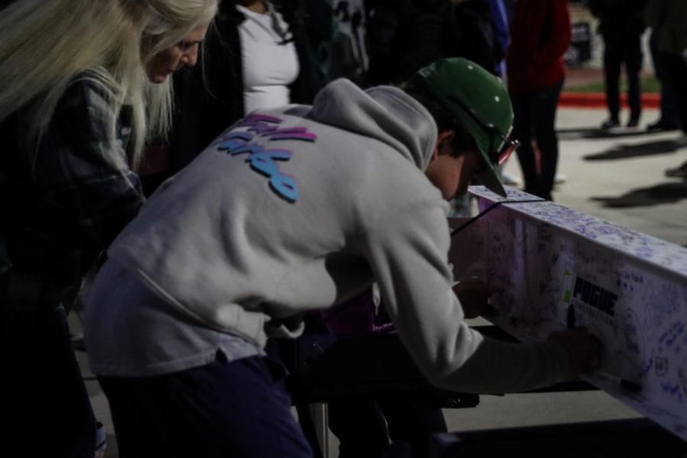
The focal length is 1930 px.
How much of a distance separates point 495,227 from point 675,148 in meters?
13.0

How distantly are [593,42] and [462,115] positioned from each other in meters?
30.4

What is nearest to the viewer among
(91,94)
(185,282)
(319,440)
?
(185,282)

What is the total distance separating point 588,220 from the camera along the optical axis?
14.9 ft

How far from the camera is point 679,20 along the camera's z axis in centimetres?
1522

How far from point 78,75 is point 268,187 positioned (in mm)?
824

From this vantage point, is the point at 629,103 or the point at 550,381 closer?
the point at 550,381

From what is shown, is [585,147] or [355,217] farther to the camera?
[585,147]

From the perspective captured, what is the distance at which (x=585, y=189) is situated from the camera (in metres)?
15.0

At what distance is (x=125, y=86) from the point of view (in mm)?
4196

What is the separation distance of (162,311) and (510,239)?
5.60ft

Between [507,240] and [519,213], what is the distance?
8.1 inches

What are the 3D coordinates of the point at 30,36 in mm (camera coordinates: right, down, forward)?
(-670, -413, 4129)

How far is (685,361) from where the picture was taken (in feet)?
12.0

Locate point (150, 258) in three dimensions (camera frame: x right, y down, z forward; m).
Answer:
(-0.35, 0.05, 3.45)

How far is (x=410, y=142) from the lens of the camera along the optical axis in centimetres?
364

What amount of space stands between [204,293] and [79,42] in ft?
3.10

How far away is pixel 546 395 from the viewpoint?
25.5 feet

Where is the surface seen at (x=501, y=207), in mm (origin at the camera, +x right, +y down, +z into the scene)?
(411, -57, 5018)

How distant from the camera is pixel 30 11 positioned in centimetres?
418

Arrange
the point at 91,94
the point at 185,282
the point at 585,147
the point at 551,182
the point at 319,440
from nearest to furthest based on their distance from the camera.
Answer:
the point at 185,282 < the point at 91,94 < the point at 319,440 < the point at 551,182 < the point at 585,147

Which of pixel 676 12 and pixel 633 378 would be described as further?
pixel 676 12

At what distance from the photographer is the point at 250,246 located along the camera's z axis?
11.3ft
